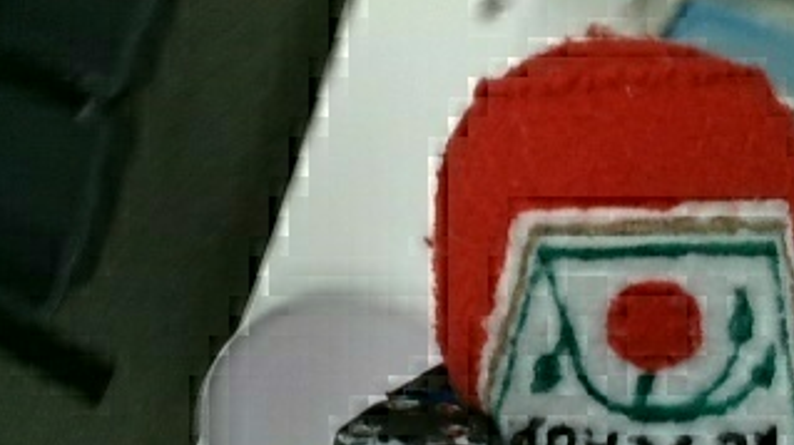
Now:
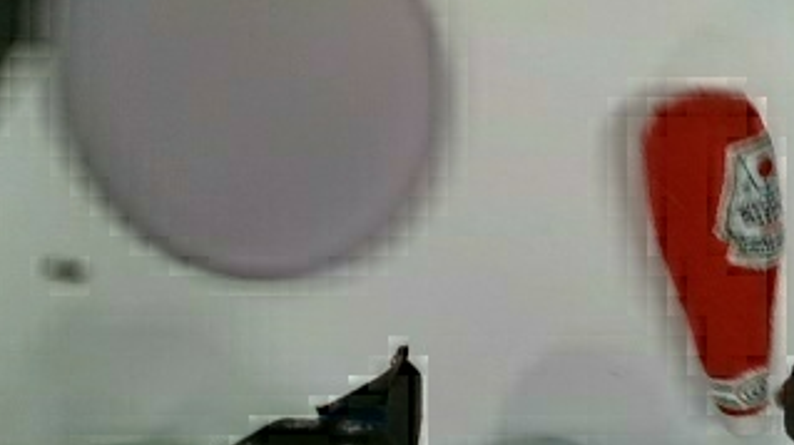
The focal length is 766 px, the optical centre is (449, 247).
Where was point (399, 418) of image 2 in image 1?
on the gripper
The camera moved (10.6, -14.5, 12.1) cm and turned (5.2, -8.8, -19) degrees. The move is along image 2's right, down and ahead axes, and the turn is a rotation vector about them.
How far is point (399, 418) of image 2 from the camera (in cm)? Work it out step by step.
Same point in image 1: it moves with the camera, so can't triangulate
Depth ≈ 12.9 cm
